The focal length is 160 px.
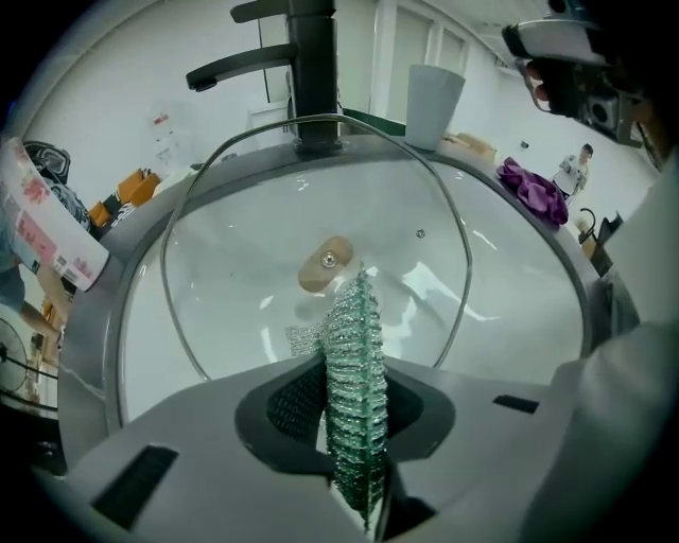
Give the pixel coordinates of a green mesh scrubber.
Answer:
(358,350)

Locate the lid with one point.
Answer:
(255, 239)

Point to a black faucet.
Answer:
(309, 66)

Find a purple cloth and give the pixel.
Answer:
(536, 189)

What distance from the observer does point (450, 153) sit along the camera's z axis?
21.6 cm

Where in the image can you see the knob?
(325, 263)

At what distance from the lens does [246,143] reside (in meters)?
1.636

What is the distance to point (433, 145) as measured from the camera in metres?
0.189
